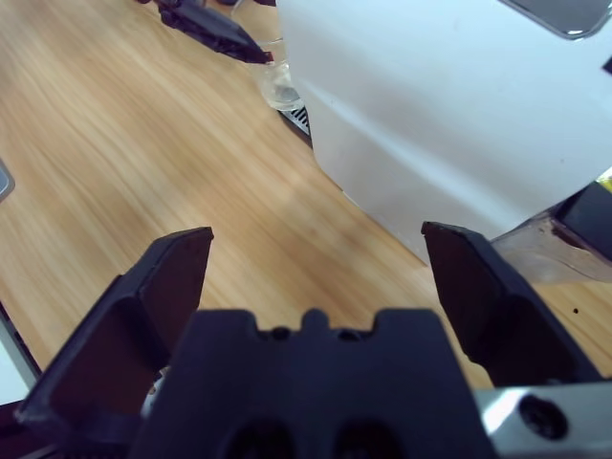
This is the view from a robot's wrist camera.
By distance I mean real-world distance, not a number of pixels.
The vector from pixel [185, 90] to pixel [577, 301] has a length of 51 cm.
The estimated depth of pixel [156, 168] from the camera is 35 cm.
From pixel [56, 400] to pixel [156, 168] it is 35 cm.
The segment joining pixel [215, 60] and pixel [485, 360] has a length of 44 cm.
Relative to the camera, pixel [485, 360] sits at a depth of 9 cm.
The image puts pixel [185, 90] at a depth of 37 cm.
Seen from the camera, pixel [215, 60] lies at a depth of 37 cm.
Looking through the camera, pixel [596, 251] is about 13 cm away.
